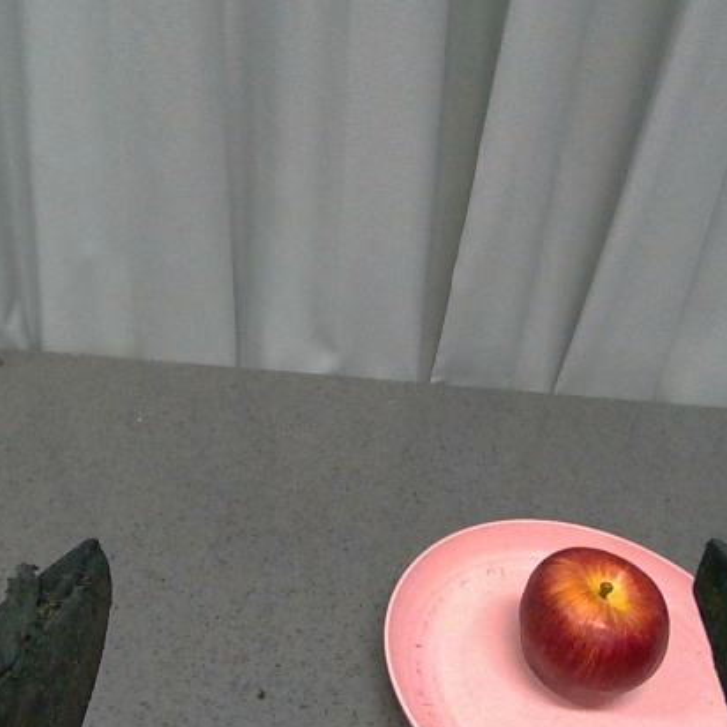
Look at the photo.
What depth does the camera see the apple at pixel x=595, y=622 at in cm? Roughly is fine.
37
Which way, and how far, should the hand shift sideways to be centered on the apple at pixel x=595, y=622 in cm? Roughly is fine.
right: 13
From the hand camera, give the apple at pixel x=595, y=622's vertical offset from the gripper centerline. (in cm) Roughly is fine.
down: 21
